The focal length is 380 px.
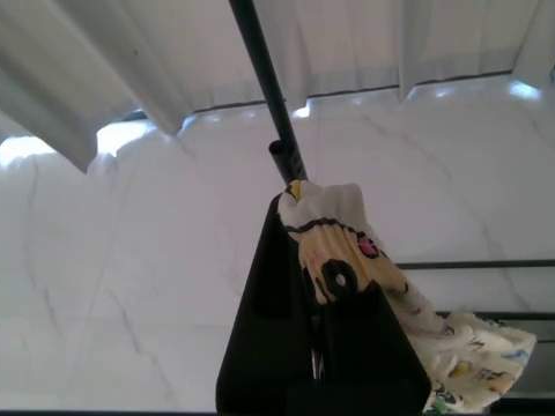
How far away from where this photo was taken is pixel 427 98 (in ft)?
4.532

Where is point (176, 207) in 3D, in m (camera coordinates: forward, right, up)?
(1.436, -0.389, 0.002)

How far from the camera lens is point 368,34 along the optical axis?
125.6 cm

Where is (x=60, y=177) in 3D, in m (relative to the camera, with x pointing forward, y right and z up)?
(1.648, -0.973, 0.138)

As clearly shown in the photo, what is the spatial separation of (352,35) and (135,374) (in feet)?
4.337

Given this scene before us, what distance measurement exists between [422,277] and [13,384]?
1.407 metres

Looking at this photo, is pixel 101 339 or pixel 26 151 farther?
pixel 26 151

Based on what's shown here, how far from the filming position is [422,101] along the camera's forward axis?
1.383 metres

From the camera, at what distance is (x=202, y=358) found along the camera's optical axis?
3.764ft

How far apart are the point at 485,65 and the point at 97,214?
5.110 ft

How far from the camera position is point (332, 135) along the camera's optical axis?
1.414 m

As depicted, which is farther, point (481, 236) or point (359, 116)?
point (359, 116)

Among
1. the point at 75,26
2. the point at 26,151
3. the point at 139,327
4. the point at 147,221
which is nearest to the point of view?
the point at 75,26

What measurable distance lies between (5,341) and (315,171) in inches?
51.26

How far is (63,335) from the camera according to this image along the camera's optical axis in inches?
51.23

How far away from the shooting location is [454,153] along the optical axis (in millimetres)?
1259

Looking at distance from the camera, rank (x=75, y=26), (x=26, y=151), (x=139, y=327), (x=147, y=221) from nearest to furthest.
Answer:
(x=75, y=26) → (x=139, y=327) → (x=147, y=221) → (x=26, y=151)

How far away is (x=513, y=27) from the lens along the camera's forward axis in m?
1.188

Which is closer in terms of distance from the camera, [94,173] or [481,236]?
[481,236]

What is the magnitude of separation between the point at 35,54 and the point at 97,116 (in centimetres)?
34.1

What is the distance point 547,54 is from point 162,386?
1578mm

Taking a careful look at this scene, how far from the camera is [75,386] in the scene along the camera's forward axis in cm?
120.1

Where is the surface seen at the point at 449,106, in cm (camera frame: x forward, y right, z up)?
(134.6, 61.1, 36.0)
